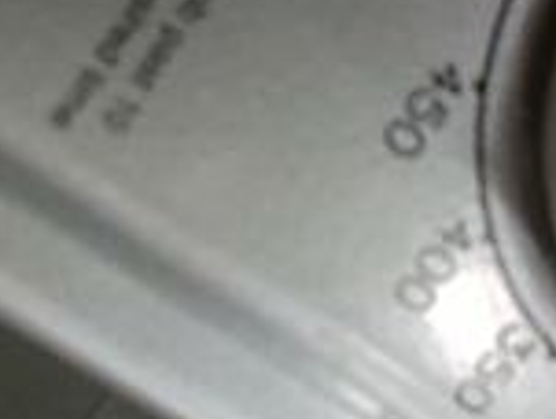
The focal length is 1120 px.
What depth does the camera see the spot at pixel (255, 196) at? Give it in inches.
2.6

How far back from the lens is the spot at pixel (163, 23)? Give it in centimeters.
6.3

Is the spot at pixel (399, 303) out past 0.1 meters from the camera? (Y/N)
N

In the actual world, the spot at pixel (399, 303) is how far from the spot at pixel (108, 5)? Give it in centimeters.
2.5

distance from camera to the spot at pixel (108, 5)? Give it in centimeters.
6.2

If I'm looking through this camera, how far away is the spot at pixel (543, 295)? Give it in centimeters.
7.1

